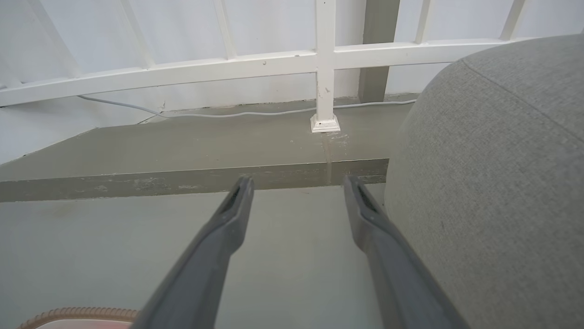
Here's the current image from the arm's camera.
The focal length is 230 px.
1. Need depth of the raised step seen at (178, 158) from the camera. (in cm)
55.6 centimeters or so.
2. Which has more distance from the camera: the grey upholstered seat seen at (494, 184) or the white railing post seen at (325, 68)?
Probably the white railing post.
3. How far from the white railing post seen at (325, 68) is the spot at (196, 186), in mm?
Around 406 millimeters, point to point.
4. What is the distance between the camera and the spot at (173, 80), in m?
I'd estimate 0.514 meters.
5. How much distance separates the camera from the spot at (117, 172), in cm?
53.5 centimeters, roughly.
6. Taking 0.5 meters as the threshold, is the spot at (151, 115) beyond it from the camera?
Yes.
